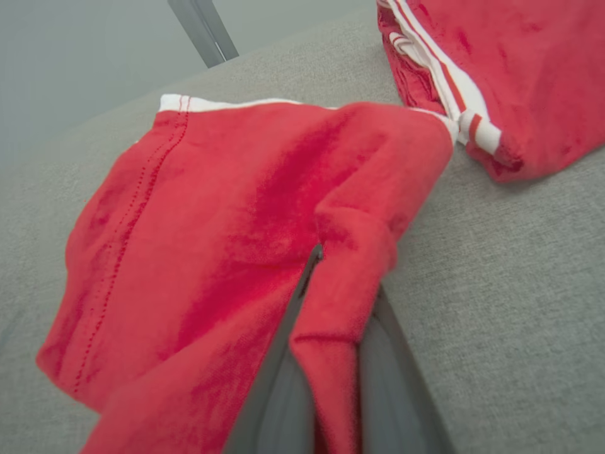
Okay, the spot at pixel column 51, row 174 versus the spot at pixel column 567, row 118: which one's closer to the camera? Answer in JSON.
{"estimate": "spot at pixel column 567, row 118"}

Is it the spot at pixel column 577, row 399 or the spot at pixel column 156, row 46 that's closer to the camera? Answer in JSON.
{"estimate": "spot at pixel column 577, row 399"}

Farther one, the spot at pixel column 539, row 181 or the spot at pixel column 472, row 434? Answer in JSON.
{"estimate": "spot at pixel column 539, row 181"}

How far is the spot at pixel column 156, row 46 to the spot at pixel column 472, row 434 in cm? Answer in JSON.
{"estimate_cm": 73.7}

Tell me how far into the scene the spot at pixel column 554, row 335 sits, measured from the camera. In cm, please. Answer in JSON.
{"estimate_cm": 10.3}

how far apart the spot at pixel column 567, row 118 and the spot at pixel column 539, row 181
In cm, please. Answer in JSON.
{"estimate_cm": 3.2}

